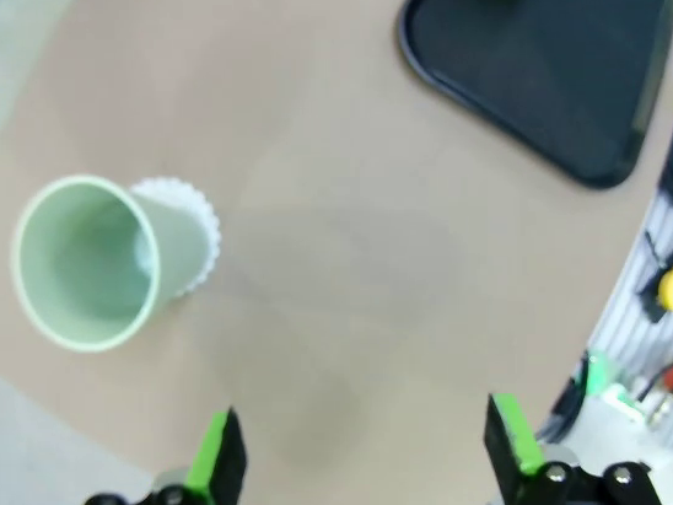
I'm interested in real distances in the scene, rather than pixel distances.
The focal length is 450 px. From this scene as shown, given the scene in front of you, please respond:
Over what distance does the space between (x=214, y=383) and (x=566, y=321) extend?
327 mm

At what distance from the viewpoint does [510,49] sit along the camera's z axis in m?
0.356

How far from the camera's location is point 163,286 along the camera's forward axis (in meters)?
0.219

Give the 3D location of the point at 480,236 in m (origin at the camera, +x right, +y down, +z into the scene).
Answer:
(0.123, -0.014, 0.370)

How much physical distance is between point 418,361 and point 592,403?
312 millimetres

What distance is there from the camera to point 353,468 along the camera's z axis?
0.381 metres

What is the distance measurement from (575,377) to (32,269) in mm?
589

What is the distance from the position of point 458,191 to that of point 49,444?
155.8cm

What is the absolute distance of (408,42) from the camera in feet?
1.134

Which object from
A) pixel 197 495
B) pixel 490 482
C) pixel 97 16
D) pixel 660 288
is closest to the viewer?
pixel 197 495

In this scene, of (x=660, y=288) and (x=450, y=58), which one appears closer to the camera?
(x=450, y=58)

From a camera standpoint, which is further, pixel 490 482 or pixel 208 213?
pixel 490 482

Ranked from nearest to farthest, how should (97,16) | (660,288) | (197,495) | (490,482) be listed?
(197,495), (97,16), (490,482), (660,288)

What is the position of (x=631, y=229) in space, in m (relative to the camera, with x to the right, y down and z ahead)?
(0.293, -0.025, 0.377)

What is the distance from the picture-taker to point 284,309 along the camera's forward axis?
36.5 centimetres

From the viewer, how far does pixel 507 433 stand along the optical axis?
107 mm

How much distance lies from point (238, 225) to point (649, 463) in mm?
488

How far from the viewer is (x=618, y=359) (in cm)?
53.9

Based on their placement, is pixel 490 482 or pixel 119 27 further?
pixel 490 482

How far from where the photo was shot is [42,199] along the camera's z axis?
194mm

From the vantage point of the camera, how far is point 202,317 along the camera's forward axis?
361 mm

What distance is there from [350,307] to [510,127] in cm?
20.6

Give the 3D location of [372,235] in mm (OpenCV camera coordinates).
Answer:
(29, -14, 364)
